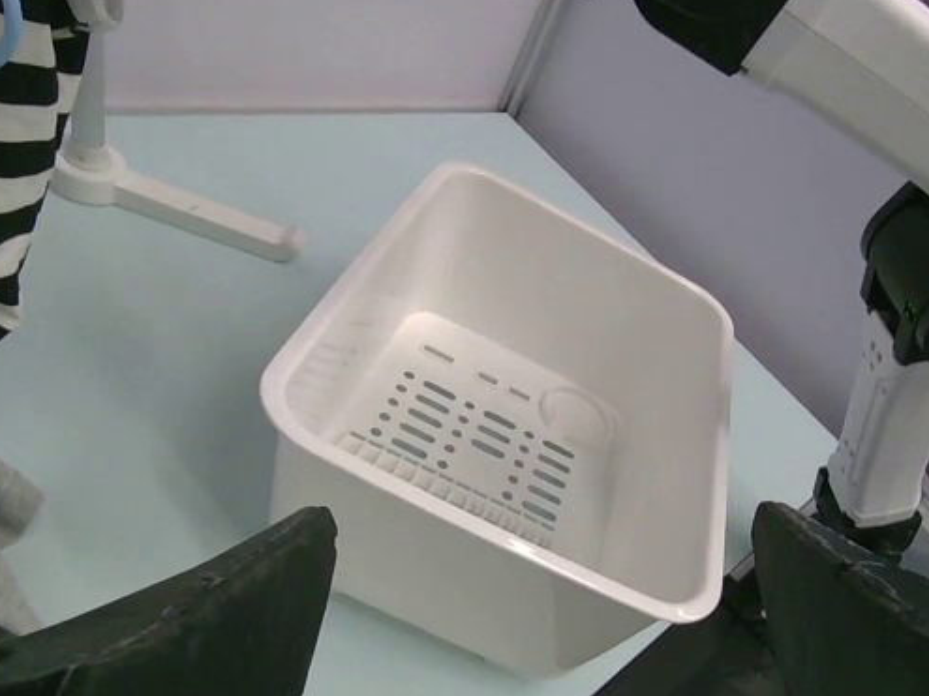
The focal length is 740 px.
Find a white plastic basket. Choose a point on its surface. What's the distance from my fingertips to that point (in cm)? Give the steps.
Where the fingertips would meet: pixel (541, 518), depth ~ 14.9 cm
White plastic basket: pixel (500, 402), depth ~ 65.0 cm
Ahead = object depth - fingertip depth = 65.0 - 14.9 = 50.1 cm
Right of the fingertips ~ -4.3 cm
Down from the fingertips ~ -4.3 cm
Distance = sqrt(ahead**2 + right**2 + down**2) = sqrt(50.1**2 + (-4.3)**2 + (-4.3)**2) = 50.5 cm
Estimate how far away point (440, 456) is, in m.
0.582
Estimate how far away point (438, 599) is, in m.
0.442
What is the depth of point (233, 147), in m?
0.760
